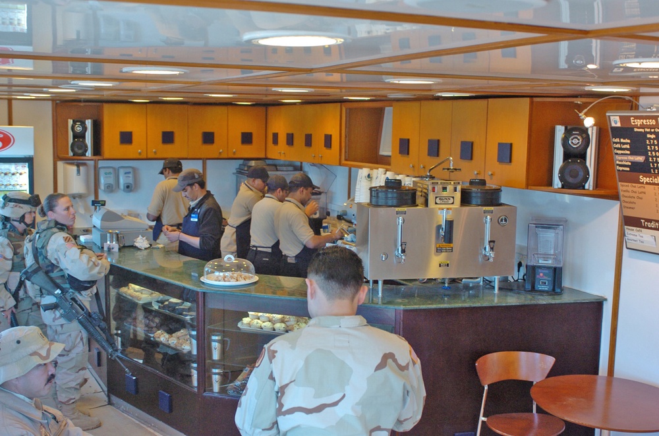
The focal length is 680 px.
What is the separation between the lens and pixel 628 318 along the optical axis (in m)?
4.16

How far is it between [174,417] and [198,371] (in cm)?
48

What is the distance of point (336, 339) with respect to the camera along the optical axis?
223 centimetres

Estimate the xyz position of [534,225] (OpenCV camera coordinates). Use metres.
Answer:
(1.34, 0.05, 4.43)

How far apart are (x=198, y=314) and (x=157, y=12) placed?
3.10 meters

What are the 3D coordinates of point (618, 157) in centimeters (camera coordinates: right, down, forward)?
(157, -33, 370)

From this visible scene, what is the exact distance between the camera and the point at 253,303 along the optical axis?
4074 mm

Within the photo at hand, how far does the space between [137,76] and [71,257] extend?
72.6 inches

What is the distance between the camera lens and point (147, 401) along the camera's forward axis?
4805mm

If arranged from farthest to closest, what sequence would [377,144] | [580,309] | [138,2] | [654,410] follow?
1. [377,144]
2. [580,309]
3. [654,410]
4. [138,2]

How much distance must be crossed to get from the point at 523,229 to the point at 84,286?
127 inches

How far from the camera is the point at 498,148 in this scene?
4.71 meters

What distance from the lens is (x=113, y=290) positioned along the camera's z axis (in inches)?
201

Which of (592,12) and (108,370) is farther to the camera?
(108,370)

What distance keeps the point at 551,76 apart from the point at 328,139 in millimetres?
4582

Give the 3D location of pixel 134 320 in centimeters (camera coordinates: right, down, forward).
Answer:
(-141, 74, 491)

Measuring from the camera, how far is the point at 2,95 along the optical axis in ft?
21.0

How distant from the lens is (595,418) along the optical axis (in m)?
3.28

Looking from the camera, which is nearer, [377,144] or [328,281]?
[328,281]

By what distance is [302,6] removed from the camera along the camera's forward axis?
1244mm

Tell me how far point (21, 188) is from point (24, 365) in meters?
5.34

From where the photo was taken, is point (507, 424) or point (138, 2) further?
point (507, 424)

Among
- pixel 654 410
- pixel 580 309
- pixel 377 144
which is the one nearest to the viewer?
pixel 654 410
